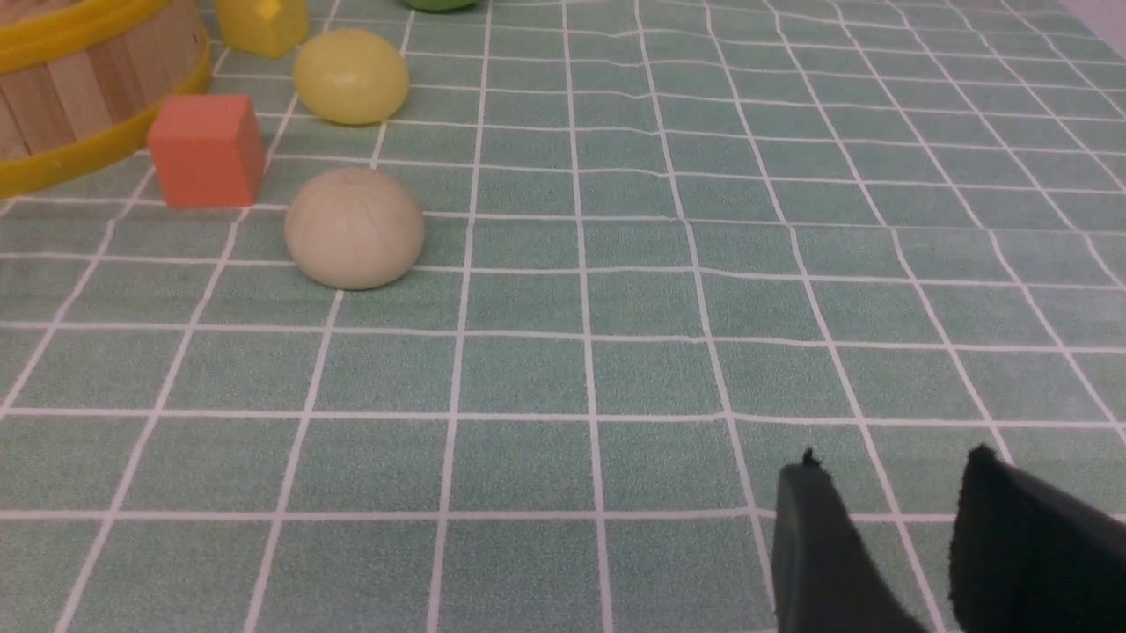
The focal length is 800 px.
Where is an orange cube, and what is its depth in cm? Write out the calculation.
Pixel: (205, 139)
Edges: (151, 152), (264, 149)
Size in the image = √((264 − 151)² + (152 − 149)²) = 113 px
Real size ≈ 4.7 cm
Distance from the camera = focal length × real size / size in the image = 800 × 4.7 / 113 = 33.3 cm
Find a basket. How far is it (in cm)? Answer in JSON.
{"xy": [99, 55], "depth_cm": 34.4}
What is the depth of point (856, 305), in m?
0.327
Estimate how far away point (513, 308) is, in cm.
31.5
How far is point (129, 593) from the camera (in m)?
0.220
